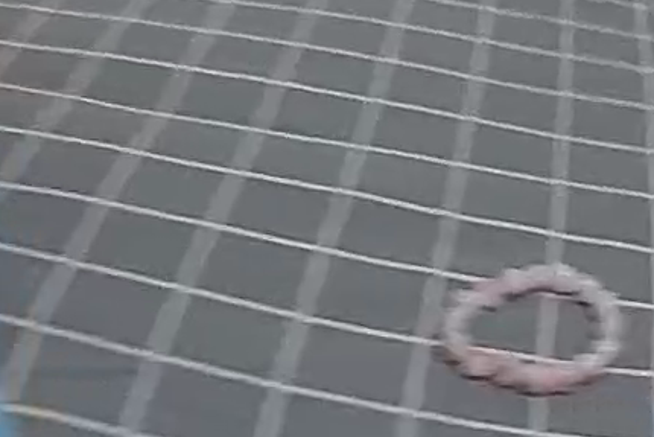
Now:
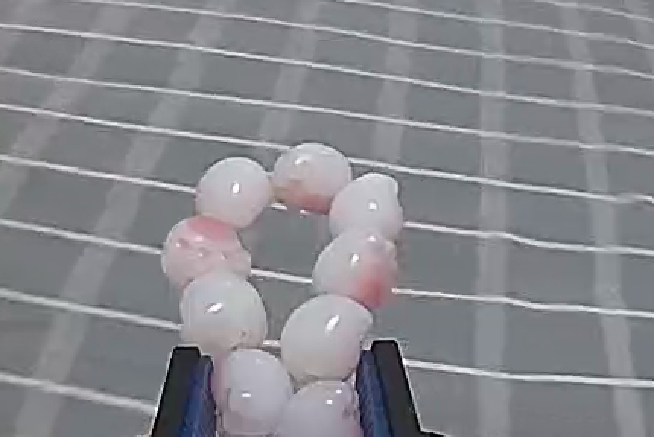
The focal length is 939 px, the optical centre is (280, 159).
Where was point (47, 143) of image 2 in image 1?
[131, 182]
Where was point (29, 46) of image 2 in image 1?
[115, 75]
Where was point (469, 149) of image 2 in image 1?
[538, 199]
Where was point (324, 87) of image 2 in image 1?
[401, 127]
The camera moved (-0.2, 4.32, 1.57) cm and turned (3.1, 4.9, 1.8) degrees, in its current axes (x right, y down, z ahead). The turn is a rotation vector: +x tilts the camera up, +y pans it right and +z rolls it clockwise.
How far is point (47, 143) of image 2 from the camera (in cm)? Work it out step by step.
Same point in image 1: (131, 182)
Lens distortion: small
Without the rotation = (131, 182) rotated by (-3.1, -4.9, -1.8) degrees = (48, 240)
Parallax in y = 240 - 143 = 97 px
Pixels from centre = 240 - 159 = 81 px
Depth = (focal length * move down - pixels from centre * move ahead) / parallax = (939 * 4.32 - 81 * 1.57) / 97 = (4056.48 - 127.17) / 97 = 3929.31 / 97 = 40.5 cm
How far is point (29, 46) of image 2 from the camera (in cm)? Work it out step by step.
Same point in image 1: (115, 75)
Lens distortion: too large to triangulate
Depth by eye ~ 46.7 cm
